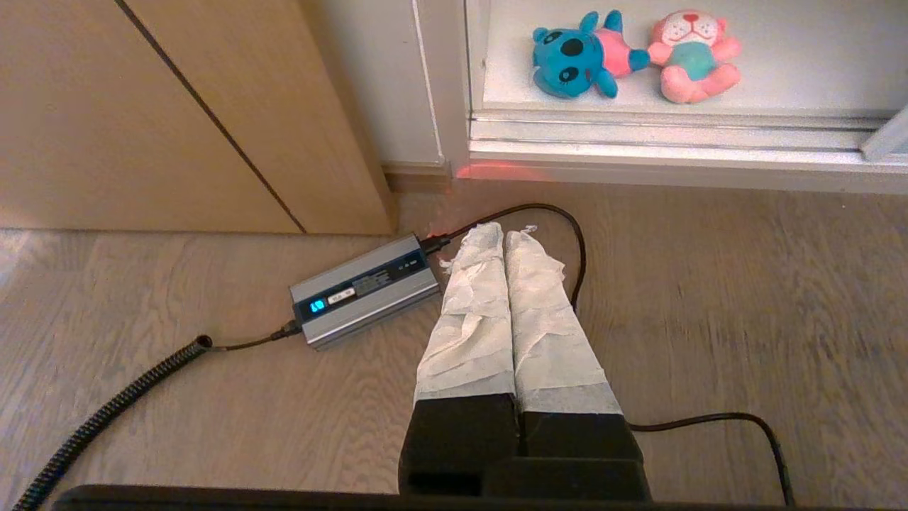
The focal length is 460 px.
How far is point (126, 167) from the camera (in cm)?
66.3
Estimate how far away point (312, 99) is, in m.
0.519
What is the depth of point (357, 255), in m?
0.834
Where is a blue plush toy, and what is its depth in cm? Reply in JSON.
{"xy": [584, 55], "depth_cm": 77.1}
